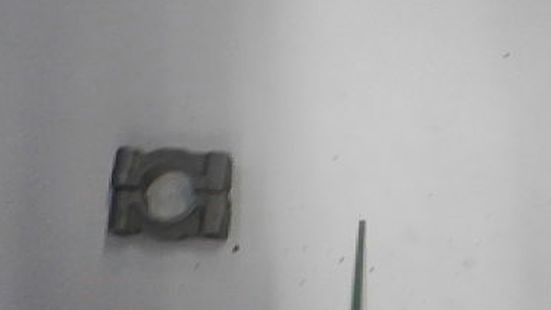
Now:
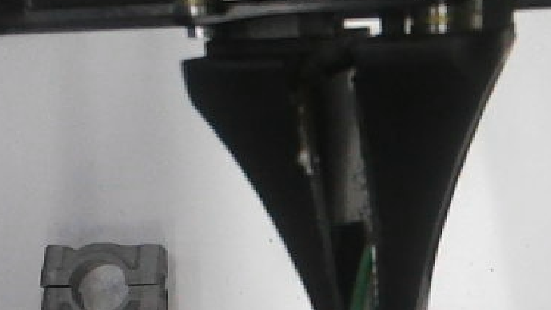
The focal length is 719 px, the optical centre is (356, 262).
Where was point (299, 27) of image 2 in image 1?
moved
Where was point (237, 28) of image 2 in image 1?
moved
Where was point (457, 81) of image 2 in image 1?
moved
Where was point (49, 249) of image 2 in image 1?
[120, 150]
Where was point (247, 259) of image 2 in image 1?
[311, 176]
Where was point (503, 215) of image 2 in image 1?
out of view
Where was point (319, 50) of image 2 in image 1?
moved
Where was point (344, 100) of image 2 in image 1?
moved
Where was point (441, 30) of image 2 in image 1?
moved
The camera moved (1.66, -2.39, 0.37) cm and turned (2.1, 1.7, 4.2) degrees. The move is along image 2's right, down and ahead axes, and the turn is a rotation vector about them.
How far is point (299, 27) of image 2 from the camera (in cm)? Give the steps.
Match in image 1: it moved, so can't triangulate
Depth ≈ 11.2 cm
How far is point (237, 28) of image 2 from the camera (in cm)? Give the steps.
Match in image 1: it moved, so can't triangulate
Depth ≈ 11.5 cm
